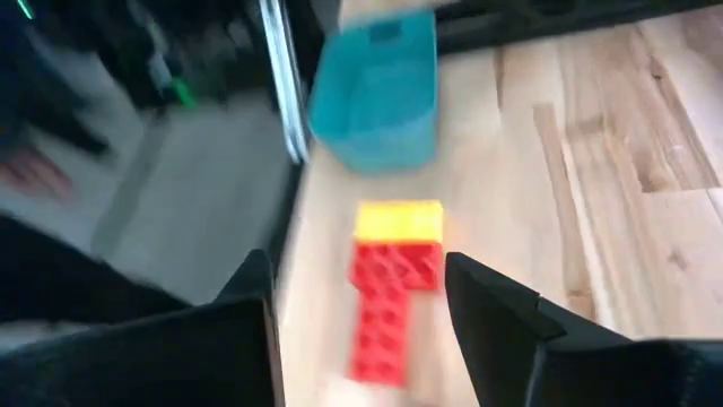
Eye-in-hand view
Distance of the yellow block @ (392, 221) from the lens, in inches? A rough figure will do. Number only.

11

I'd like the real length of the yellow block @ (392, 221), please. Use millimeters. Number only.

65

